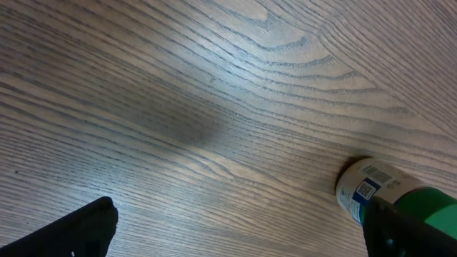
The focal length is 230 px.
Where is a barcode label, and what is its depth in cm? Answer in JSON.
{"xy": [372, 171], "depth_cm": 22.0}
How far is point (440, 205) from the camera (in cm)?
16.4
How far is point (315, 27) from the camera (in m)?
0.191
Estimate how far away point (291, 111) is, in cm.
21.0
